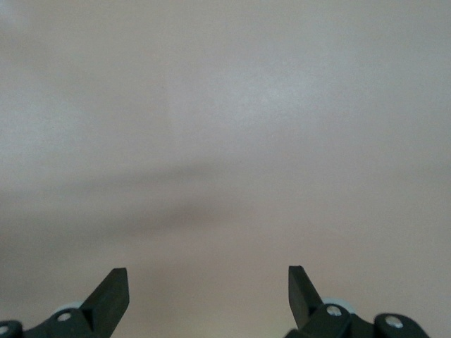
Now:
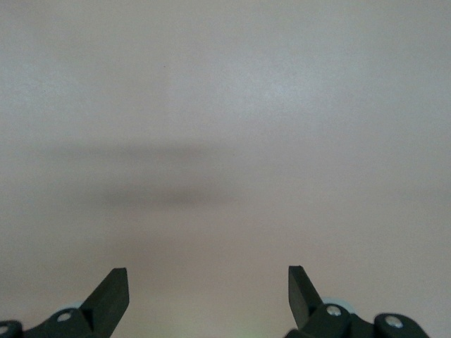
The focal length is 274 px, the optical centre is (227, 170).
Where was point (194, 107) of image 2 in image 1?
[196, 121]
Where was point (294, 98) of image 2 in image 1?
[291, 98]
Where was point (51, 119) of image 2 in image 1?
[62, 152]
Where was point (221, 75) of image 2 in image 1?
[217, 87]
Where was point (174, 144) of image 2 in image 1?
[181, 159]
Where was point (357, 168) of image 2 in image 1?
[363, 157]
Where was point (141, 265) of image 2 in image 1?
[165, 283]
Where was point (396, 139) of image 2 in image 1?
[397, 123]
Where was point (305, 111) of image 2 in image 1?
[303, 109]
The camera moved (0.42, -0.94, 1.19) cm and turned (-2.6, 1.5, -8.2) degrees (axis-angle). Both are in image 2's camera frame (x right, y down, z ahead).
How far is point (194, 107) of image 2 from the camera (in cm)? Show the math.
Match in image 1: (196, 121)
Lens distortion: small
Without the rotation = (196, 121) rotated by (2.6, -1.5, 8.2) degrees = (197, 103)
Parallax in y = 103 - 107 = -4 px, too small to triangulate
Depth by eye: about 56.3 cm
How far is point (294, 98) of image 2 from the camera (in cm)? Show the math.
Match in image 1: (291, 98)
Lens distortion: small
Without the rotation = (291, 98) rotated by (2.6, -1.5, 8.2) degrees = (295, 95)
Parallax in y = 95 - 98 = -3 px, too small to triangulate
Depth by eye: about 56.1 cm
